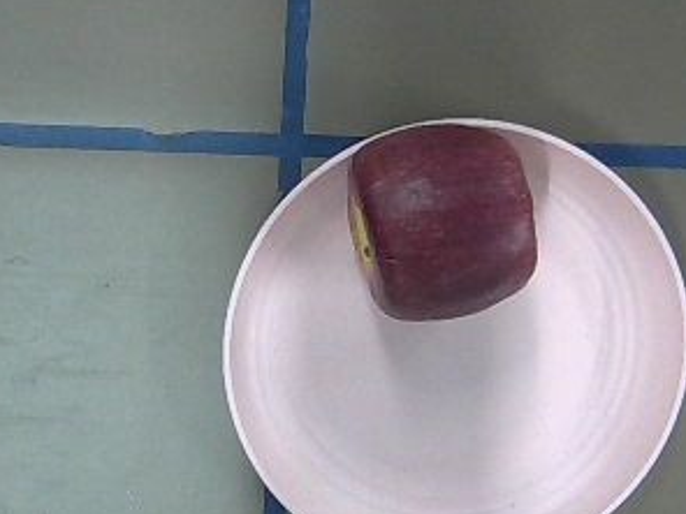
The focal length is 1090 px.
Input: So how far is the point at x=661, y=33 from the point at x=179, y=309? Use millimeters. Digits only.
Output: 239
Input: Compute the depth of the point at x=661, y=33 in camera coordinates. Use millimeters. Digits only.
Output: 478
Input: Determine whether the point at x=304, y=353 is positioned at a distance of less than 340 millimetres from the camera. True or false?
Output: false
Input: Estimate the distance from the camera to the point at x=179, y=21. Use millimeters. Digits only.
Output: 460
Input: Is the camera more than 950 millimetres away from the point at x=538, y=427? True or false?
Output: false
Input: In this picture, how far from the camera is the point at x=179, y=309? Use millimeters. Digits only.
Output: 478
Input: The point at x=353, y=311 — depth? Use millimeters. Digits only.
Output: 479
